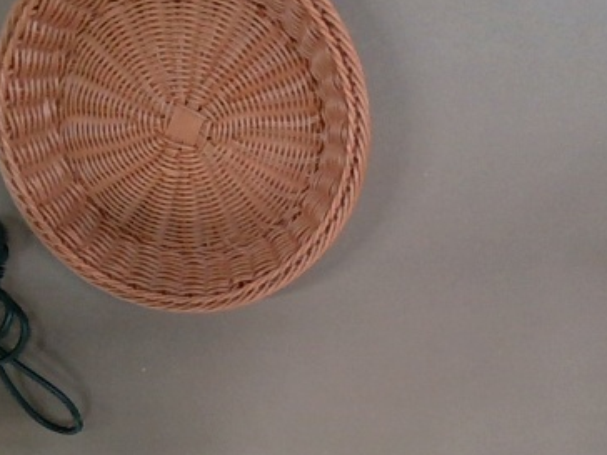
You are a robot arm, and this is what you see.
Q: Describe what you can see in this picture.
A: A round, orange-brown woven basket sits empty on a plain grey surface, partly cut off by the top edge of the picture. At the lower left, a dark looped cord comes in from the edge. The right side of the surface is mostly bare.
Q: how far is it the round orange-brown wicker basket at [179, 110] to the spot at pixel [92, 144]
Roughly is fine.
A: around 8 cm
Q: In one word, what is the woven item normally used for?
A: Storage
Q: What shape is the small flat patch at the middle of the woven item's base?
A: Roughly square
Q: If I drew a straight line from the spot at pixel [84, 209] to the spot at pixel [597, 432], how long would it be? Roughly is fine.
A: around 52 cm
